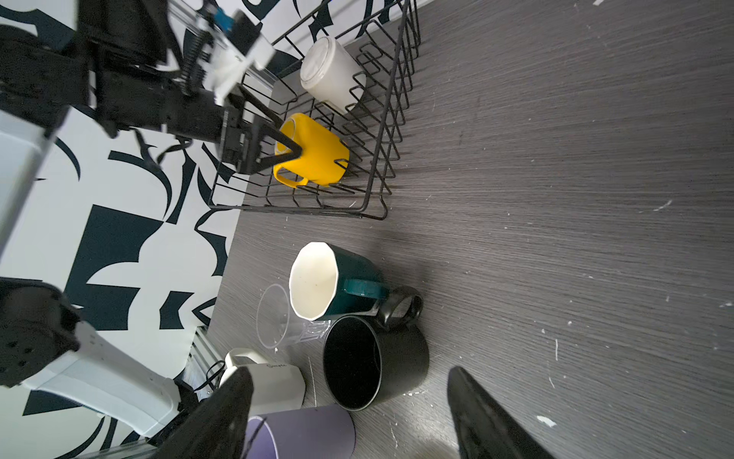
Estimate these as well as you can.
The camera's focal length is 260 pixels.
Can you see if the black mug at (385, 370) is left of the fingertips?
No.
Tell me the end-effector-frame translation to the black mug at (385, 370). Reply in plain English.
In the end effector's frame, the offset from the fingertips to the black mug at (385, 370) is 2.8 centimetres to the right, 12.4 centimetres down and 9.6 centimetres forward.
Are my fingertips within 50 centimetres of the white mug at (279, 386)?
Yes.
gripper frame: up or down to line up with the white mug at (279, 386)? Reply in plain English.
To aim directly at the white mug at (279, 386), the end effector must shift, in its own frame, down.
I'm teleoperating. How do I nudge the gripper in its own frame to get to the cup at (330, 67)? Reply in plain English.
Measured from the fingertips in the gripper frame, the cup at (330, 67) lies 3.9 centimetres to the left, 12.0 centimetres up and 38.4 centimetres forward.
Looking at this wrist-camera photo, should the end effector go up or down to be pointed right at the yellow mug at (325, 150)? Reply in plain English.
Judging by the wrist camera, the tool tip reaches alignment with the yellow mug at (325, 150) by moving up.
